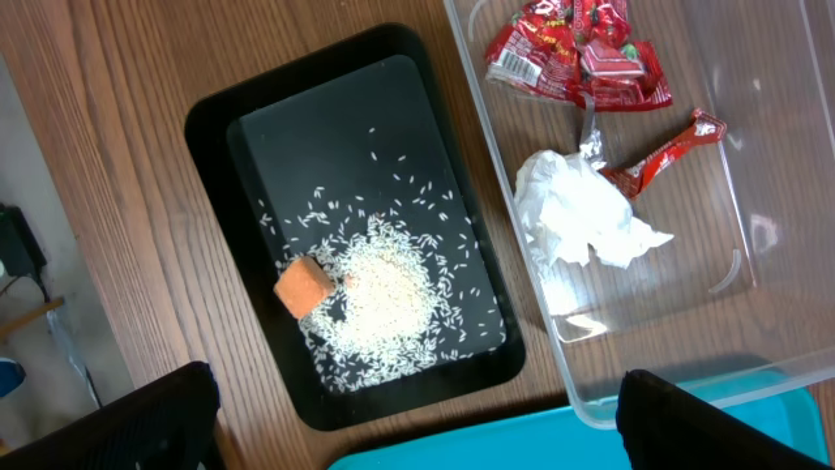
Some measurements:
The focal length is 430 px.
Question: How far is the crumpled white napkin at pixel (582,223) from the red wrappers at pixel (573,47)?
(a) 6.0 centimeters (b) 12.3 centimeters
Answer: (b)

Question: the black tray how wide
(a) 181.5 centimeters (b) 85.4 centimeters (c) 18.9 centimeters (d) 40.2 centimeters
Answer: (c)

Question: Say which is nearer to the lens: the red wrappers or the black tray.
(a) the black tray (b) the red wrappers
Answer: (b)

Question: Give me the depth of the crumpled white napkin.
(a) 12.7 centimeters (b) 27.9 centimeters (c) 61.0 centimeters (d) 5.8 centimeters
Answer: (b)

